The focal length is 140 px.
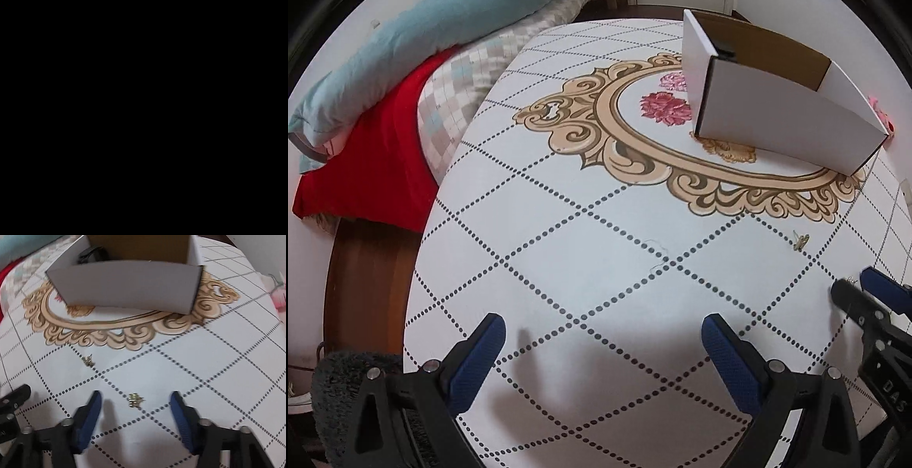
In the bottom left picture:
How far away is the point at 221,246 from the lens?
0.836 feet

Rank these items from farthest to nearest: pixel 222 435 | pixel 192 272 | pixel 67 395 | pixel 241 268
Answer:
pixel 241 268 → pixel 67 395 → pixel 192 272 → pixel 222 435

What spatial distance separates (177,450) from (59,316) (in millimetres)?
223

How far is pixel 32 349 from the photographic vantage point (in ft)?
0.539

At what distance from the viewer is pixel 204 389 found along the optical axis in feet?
0.423

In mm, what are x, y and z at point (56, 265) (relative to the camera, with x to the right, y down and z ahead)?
(-110, -113, 139)

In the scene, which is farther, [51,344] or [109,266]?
[51,344]

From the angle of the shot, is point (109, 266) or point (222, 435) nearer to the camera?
point (222, 435)

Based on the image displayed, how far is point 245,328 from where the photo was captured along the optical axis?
0.153 metres

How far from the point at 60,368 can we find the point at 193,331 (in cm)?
15.9

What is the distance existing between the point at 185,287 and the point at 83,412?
0.453 feet

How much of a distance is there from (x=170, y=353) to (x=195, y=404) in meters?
0.057

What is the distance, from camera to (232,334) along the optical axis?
0.151 m

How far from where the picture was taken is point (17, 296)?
0.237 meters

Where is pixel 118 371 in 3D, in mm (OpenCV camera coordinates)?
(-24, 20, 143)

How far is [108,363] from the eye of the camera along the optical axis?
147 mm

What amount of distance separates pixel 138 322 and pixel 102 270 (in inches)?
2.81

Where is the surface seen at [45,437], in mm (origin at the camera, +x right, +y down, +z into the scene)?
(-56, 49, 58)

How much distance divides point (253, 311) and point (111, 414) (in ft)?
0.763

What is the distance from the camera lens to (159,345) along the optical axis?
15.1 centimetres

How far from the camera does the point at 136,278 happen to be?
130 millimetres

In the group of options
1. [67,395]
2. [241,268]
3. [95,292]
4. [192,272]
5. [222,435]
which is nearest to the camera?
[222,435]
